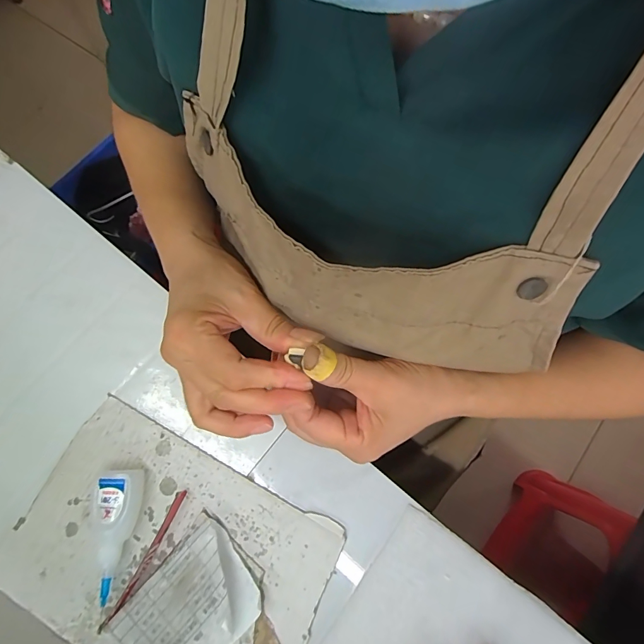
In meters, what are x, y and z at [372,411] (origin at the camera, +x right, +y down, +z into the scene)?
(0.030, 0.054, 0.229)

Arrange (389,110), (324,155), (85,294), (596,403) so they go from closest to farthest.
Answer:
(389,110), (324,155), (596,403), (85,294)

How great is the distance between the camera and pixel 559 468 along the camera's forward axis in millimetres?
1026

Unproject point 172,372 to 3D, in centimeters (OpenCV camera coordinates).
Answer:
(-13.0, 4.4, 32.7)

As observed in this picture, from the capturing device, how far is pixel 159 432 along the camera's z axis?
12.27 inches

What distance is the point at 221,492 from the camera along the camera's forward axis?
0.976 ft

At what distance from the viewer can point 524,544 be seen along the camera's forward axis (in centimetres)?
81.4

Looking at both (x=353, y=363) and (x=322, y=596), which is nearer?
(x=353, y=363)

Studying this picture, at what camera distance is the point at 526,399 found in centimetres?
25.8

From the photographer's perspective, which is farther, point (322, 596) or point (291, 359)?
point (322, 596)

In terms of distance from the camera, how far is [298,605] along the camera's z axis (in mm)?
275

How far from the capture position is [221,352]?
204 millimetres

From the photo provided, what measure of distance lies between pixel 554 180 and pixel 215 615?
1.100 feet

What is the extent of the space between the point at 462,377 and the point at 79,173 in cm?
76.7

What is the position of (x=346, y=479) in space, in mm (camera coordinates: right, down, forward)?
(20, 125, 299)

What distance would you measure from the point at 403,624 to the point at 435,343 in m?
0.211

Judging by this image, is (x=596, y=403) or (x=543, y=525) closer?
(x=596, y=403)

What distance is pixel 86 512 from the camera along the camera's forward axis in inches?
11.74

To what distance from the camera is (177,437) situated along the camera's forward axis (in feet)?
1.019

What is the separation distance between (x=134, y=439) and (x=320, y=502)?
0.160 m

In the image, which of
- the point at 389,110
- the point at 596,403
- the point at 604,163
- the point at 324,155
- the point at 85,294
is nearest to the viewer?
the point at 604,163

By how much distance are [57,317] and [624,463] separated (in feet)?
3.891

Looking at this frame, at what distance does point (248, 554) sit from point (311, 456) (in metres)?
0.084
